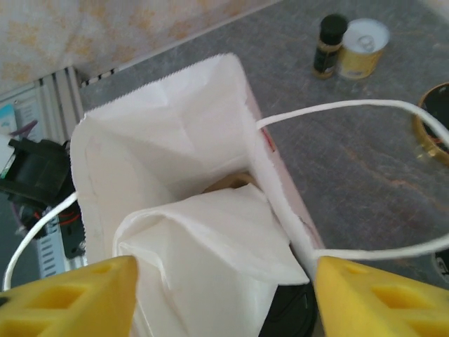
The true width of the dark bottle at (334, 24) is 34 millimetres.
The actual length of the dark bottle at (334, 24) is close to 104 millimetres.
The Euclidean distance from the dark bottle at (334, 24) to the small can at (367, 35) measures 79 millimetres.
